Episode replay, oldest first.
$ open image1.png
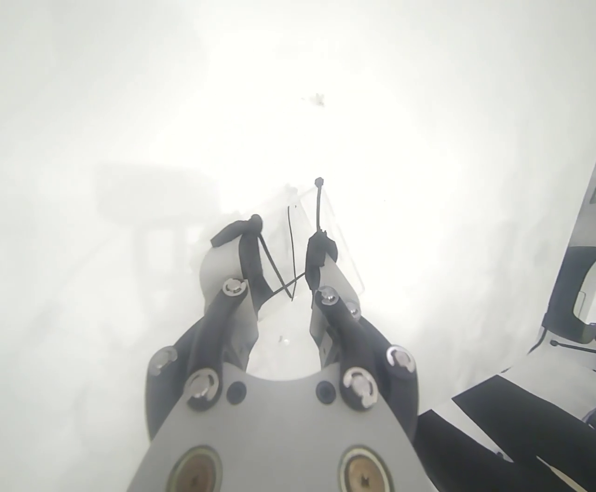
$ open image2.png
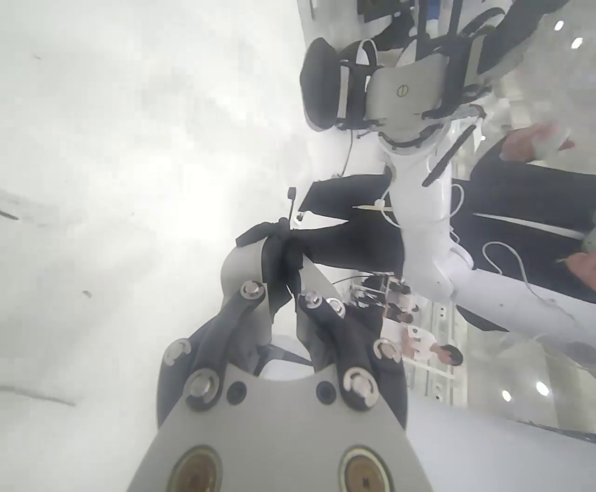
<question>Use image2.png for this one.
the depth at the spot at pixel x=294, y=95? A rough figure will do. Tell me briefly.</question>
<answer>About 391 millimeters from the camera.</answer>
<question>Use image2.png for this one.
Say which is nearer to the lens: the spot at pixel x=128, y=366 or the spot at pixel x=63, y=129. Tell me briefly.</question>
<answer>The spot at pixel x=63, y=129, I think.</answer>
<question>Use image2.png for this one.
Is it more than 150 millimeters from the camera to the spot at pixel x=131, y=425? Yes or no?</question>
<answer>Yes.</answer>
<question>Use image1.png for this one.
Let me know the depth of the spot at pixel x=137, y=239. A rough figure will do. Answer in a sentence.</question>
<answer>Its depth is about 140 millimeters.</answer>
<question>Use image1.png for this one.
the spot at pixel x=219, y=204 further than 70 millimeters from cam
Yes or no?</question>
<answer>Yes.</answer>
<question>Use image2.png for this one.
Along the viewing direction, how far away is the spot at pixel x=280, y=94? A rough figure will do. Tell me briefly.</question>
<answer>354 millimeters or so.</answer>
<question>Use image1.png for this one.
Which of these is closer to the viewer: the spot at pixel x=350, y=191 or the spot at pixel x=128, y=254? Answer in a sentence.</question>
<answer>It looks like the spot at pixel x=128, y=254 is nearer.</answer>
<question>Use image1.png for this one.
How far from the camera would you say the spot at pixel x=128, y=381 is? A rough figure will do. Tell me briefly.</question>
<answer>159 millimeters or so.</answer>
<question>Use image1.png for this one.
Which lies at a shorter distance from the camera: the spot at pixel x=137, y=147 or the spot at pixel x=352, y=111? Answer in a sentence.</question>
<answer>The spot at pixel x=137, y=147 is nearer the lens.</answer>
